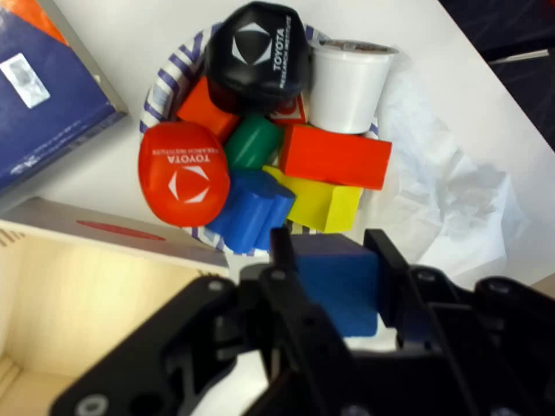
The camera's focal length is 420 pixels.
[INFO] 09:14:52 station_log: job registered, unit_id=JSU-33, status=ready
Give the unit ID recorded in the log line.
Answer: JSU-33
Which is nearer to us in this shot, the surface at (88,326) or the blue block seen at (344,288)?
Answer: blue block seen at (344,288)
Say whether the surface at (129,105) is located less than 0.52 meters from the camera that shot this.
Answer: Yep
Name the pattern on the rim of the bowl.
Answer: Blue and white stripes
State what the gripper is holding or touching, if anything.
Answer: A blue block is between the gripper's fingers.
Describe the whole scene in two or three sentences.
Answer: A black gripper reaches over a white surface where a bowl is piled with colourful blocks, a white cup, and a red and a black rounded object. A dark blue and orange box sits at the upper left, with a pale, open container below it. Crumpled white, translucent material lies to the right of the bowl.
